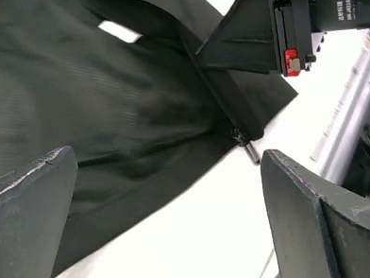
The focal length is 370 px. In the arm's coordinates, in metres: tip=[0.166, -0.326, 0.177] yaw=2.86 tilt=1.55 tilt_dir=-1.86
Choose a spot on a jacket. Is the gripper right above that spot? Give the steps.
Jacket: at (8, 64)
Going straight down, the gripper lands at: (102, 265)
Error right in the picture ≈ -0.100 m
Error up in the picture ≈ 0.132 m
Picture right, in the arm's axes = (cos(yaw), sin(yaw)) = (cos(2.86), sin(2.86)) = (-0.961, 0.278)
Picture up, in the arm's axes = (-sin(yaw), cos(yaw)) = (-0.278, -0.961)
Move = error right · picture right + error up · picture up = -0.100 · (-0.961, 0.278) + 0.132 · (-0.278, -0.961) = (0.059, -0.155) m
Goal = tip + move = (0.166, -0.326) + (0.059, -0.155) = (0.225, -0.481) m
Distance to move = √(0.059² + (-0.155)²) = 0.166 m
Lined up (within 0.02 m)? 0.166 ≥ 0.02, so no
